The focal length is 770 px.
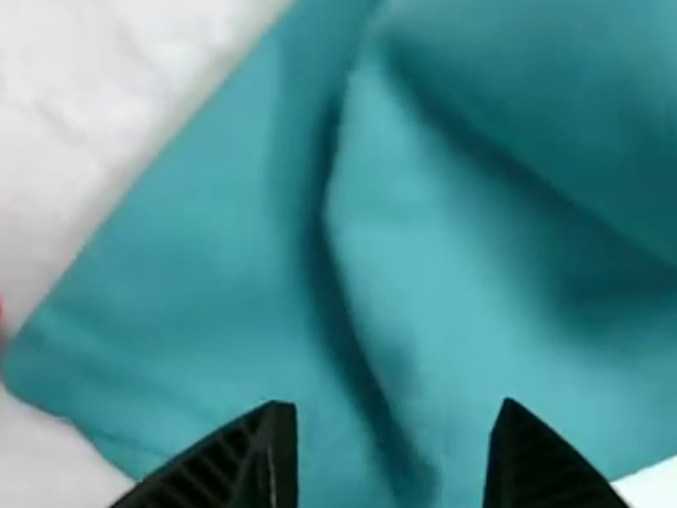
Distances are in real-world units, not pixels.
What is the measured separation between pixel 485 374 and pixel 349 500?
4.6 centimetres

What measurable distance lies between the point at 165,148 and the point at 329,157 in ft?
0.108

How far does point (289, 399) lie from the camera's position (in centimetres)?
17.7

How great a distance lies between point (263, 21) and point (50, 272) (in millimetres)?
71

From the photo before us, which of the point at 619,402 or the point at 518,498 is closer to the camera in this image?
the point at 518,498

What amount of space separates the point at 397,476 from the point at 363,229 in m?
0.063

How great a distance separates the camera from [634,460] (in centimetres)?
17.7

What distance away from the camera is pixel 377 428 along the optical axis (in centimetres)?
17.9

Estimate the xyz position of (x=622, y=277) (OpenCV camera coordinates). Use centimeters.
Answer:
(5.8, 0.5, 16.0)

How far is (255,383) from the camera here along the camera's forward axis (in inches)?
6.95

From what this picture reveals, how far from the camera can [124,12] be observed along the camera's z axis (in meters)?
0.154

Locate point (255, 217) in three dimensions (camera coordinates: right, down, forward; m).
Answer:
(-0.017, -0.008, 0.163)

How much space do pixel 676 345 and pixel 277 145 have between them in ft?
0.310

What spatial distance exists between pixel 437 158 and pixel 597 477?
0.236 ft

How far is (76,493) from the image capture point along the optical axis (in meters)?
0.189

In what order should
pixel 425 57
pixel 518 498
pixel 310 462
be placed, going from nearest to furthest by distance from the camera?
1. pixel 518 498
2. pixel 425 57
3. pixel 310 462

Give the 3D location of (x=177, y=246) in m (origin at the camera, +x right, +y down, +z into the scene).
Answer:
(-0.034, -0.002, 0.163)

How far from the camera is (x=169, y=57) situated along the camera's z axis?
0.156 metres

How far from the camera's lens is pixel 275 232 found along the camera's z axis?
0.164 meters

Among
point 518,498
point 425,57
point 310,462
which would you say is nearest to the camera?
point 518,498

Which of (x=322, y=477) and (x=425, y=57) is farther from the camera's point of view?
(x=322, y=477)

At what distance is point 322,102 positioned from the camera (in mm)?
157
